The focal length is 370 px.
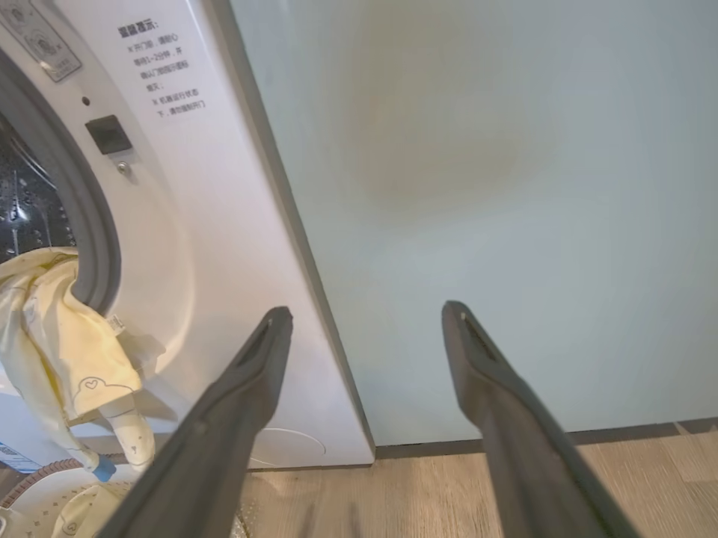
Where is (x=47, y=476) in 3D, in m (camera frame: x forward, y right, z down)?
(0.442, -0.386, 0.257)

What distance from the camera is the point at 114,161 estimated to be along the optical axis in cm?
25.1

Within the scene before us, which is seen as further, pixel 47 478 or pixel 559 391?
pixel 47 478

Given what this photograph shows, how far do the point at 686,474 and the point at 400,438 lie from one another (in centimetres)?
36.4

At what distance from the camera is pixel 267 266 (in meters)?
0.278

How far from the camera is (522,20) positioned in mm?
173

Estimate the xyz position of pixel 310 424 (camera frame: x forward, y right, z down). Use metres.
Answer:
(0.425, -0.056, 0.182)

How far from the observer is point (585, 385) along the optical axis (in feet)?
1.180

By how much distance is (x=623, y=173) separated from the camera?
220mm

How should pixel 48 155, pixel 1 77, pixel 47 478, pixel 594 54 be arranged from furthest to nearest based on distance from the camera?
pixel 47 478 > pixel 48 155 > pixel 1 77 > pixel 594 54

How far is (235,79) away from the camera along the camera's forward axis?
0.200 meters

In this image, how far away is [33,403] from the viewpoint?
339 mm

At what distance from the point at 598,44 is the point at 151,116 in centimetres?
24.6

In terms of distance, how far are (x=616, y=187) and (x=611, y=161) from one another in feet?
0.068

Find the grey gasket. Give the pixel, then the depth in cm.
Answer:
[92, 225], 28.3 cm

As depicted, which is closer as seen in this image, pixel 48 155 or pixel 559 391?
pixel 48 155

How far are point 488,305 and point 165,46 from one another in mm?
274

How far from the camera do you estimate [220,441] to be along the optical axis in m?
0.068
